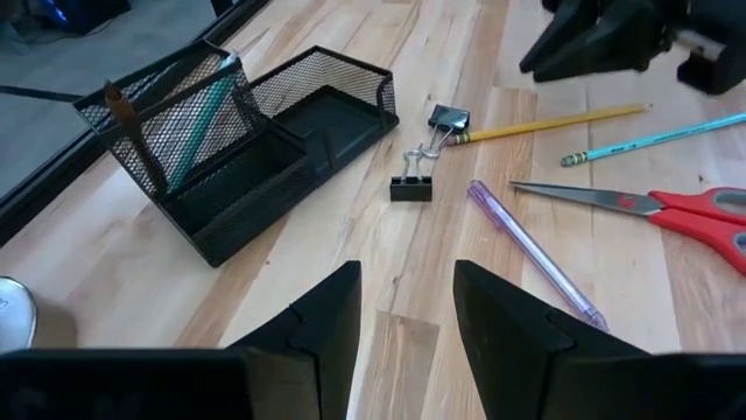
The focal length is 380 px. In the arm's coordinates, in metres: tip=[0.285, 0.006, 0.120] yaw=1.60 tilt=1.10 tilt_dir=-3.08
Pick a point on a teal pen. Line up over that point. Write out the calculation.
Teal pen: at (201, 126)
Spot straight below the gripper: (409, 411)
Offset right in the picture ≈ -0.136 m
Offset up in the picture ≈ 0.166 m
Picture right, in the arm's axes = (cos(yaw), sin(yaw)) = (cos(1.60), sin(1.60)) = (-0.029, 1.000)
Picture up, in the arm's axes = (-sin(yaw), cos(yaw)) = (-1.000, -0.029)
Move = offset right × picture right + offset up × picture up = -0.136 × (-0.029, 1.000) + 0.166 × (-1.000, -0.029) = (-0.162, -0.141) m
Target = tip + move = (0.285, 0.006) + (-0.162, -0.141) = (0.123, -0.135) m
Length of the move = √((-0.162)² + (-0.141)²) = 0.215 m
Lined up before the move (within 0.02 m)? 0.215 ≥ 0.02, so no
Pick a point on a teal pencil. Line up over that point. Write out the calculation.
Teal pencil: at (653, 138)
Spot straight below the gripper: (409, 411)
Offset right in the picture ≈ 0.213 m
Offset up in the picture ≈ 0.195 m
Picture right, in the arm's axes = (cos(yaw), sin(yaw)) = (cos(1.60), sin(1.60)) = (-0.029, 1.000)
Picture up, in the arm's axes = (-sin(yaw), cos(yaw)) = (-1.000, -0.029)
Move = offset right × picture right + offset up × picture up = 0.213 × (-0.029, 1.000) + 0.195 × (-1.000, -0.029) = (-0.201, 0.207) m
Target = tip + move = (0.285, 0.006) + (-0.201, 0.207) = (0.084, 0.213) m
Length of the move = √((-0.201)² + 0.207²) = 0.289 m
Lined up before the move (within 0.02 m)? 0.289 ≥ 0.02, so no
